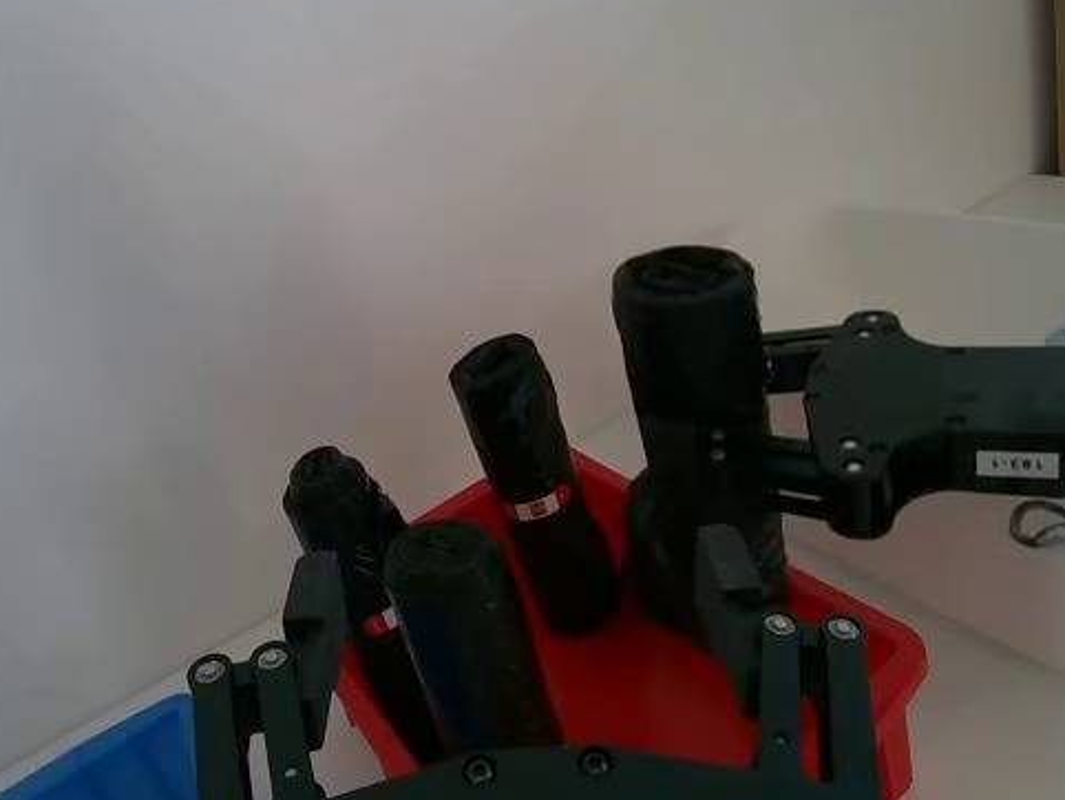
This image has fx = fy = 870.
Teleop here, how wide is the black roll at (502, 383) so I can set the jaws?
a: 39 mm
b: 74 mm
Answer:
a: 39 mm
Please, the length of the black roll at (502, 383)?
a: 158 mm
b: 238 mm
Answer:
a: 158 mm
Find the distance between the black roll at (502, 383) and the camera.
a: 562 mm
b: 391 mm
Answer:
b: 391 mm
